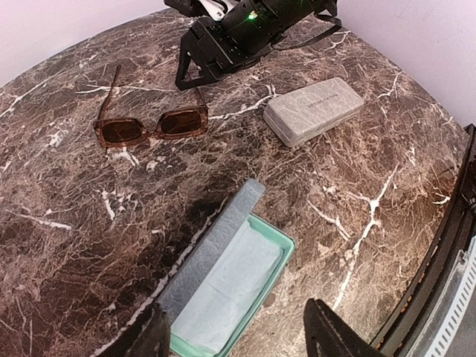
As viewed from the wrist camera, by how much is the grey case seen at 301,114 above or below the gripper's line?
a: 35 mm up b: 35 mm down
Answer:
a
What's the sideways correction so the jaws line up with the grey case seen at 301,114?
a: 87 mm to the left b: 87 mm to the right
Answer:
b
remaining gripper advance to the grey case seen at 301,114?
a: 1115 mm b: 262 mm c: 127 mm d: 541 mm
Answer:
b
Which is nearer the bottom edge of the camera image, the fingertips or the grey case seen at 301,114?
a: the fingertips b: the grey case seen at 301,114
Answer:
a
